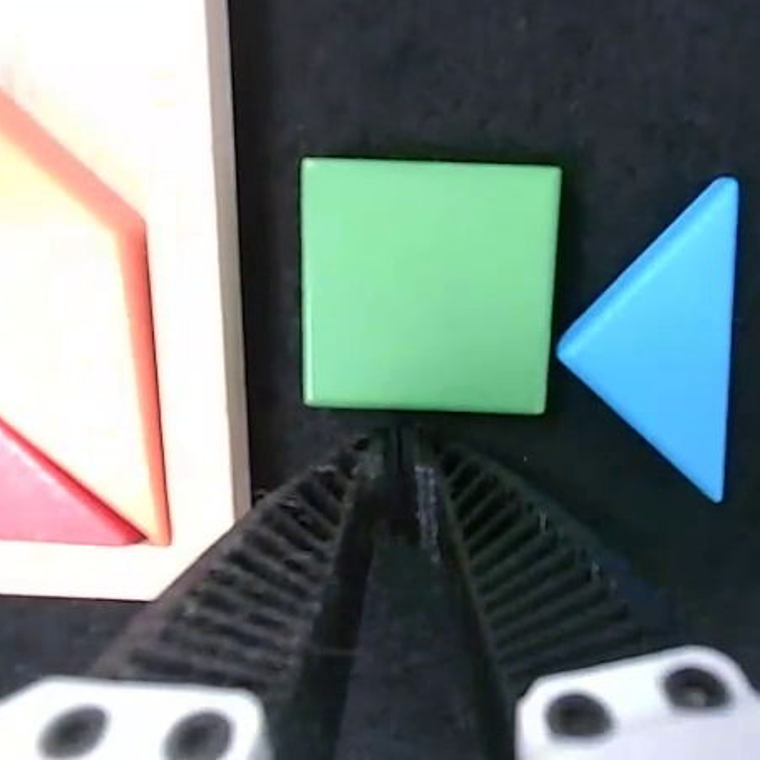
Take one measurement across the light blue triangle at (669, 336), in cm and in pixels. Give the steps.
Real size ≈ 2.4 cm
Edge pixels: (565, 331), (731, 339)
Size in the image = √((731 − 565)² + (339 − 331)²) = 166 px
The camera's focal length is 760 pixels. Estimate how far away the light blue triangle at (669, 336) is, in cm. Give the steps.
Distance = focal length × real size / size in the image = 760 × 2.4 / 166 = 11.0 cm
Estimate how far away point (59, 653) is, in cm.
13.9
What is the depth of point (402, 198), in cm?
10.8
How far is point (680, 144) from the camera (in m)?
0.114
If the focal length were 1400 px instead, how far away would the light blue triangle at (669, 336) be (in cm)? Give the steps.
Distance = focal length × real size / size in the image = 1400 × 2.4 / 166 = 20.2 cm
